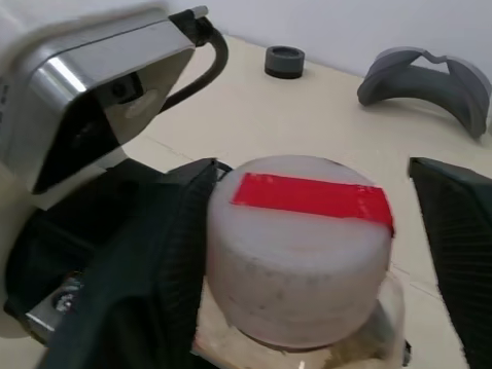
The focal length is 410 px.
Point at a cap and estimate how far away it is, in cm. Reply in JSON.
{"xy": [299, 248], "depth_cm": 7.8}
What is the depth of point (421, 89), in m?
0.570
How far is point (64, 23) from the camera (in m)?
0.084
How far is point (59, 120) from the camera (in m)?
0.078
